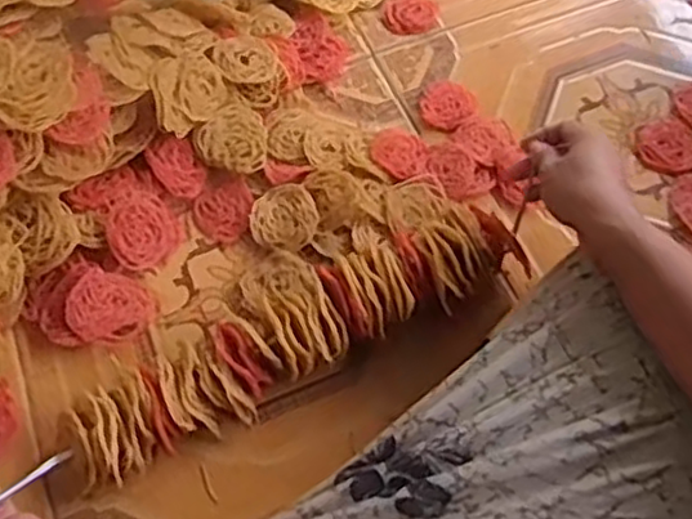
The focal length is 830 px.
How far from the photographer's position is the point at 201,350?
2.074 feet

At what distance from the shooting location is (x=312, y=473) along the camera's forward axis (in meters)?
0.652

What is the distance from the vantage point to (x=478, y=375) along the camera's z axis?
579mm

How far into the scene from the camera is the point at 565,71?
83.3 cm

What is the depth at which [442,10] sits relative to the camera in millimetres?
871

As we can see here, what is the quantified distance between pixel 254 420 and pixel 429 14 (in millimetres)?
462

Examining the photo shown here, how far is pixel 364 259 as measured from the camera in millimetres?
655

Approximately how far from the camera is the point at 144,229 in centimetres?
71.0

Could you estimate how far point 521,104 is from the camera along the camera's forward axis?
0.798 meters

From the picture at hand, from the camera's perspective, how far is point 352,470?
1.876 ft

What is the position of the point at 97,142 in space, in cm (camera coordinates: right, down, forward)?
(-20.2, -9.6, 66.7)

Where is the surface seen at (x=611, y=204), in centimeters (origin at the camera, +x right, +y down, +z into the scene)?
(17.7, -3.8, 55.7)

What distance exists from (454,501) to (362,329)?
0.504 feet

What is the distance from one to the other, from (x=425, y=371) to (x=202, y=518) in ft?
0.659

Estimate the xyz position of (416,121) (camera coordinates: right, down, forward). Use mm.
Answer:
(68, -135, 794)

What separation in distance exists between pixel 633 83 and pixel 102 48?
512 millimetres
